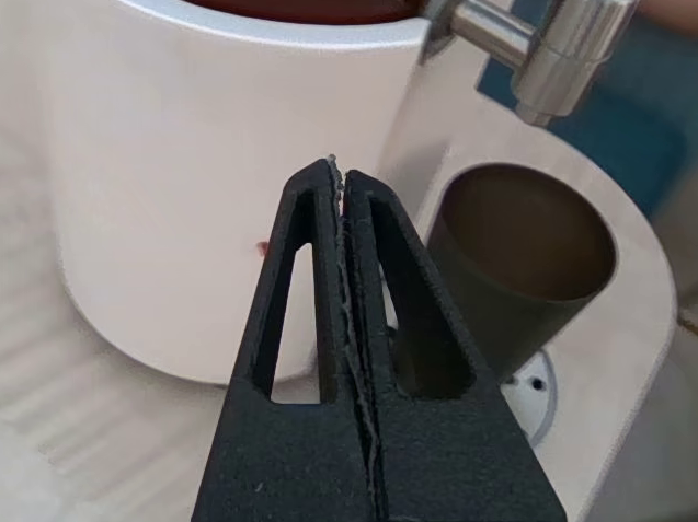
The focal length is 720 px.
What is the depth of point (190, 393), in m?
0.415
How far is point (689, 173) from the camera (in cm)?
132.8
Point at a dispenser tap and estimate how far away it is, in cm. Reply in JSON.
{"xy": [556, 53], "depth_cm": 24.4}
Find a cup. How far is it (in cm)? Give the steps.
Location: (522, 247)
Edges: (447, 188), (571, 318)
Size in pixels = sqrt((571 - 447)**2 + (318 - 188)**2) = 180 px
Actual size ~ 7.7 cm
Distance = focal length * actual size / size in pixels = 720 * 7.7 / 180 = 30.8 cm
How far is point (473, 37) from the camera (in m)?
0.263
